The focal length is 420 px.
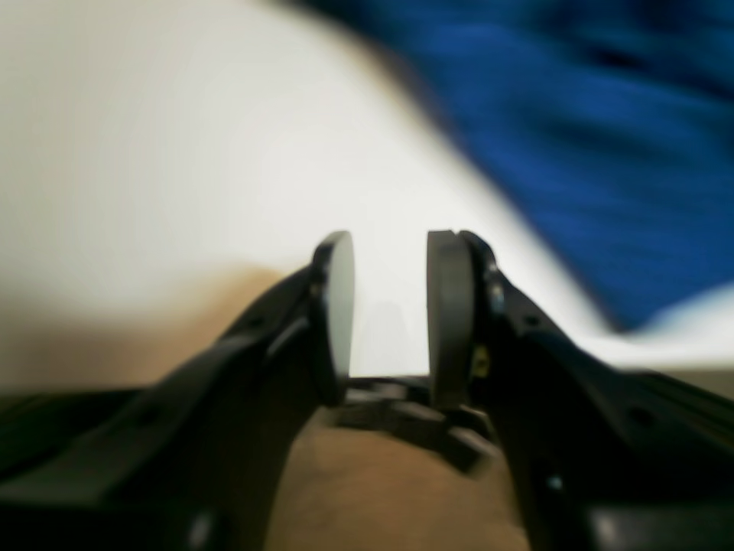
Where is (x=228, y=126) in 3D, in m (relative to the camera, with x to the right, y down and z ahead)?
(-0.057, -0.062, 0.178)

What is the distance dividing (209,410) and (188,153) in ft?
0.480

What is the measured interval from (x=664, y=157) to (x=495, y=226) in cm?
7.0

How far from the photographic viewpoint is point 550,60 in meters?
0.159

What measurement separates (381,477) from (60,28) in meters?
0.237

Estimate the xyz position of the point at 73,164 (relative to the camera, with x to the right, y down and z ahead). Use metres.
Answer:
(-0.127, -0.048, 0.191)

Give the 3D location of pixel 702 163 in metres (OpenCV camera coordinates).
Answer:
(0.128, -0.043, 0.148)

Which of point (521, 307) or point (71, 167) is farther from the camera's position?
point (71, 167)

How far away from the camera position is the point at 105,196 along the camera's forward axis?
0.188m

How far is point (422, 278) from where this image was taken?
16.3 centimetres

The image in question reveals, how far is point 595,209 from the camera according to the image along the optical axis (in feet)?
0.508

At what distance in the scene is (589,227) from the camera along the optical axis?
155 millimetres

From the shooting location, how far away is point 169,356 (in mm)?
181

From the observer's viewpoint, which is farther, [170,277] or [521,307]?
[170,277]

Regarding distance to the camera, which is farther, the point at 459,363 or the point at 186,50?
the point at 186,50

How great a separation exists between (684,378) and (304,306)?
148mm

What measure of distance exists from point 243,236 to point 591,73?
0.504ft

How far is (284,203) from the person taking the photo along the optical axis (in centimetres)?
17.4

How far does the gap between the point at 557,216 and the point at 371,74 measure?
0.094m

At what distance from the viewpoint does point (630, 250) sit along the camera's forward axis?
15.2 centimetres

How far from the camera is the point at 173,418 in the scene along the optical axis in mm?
62
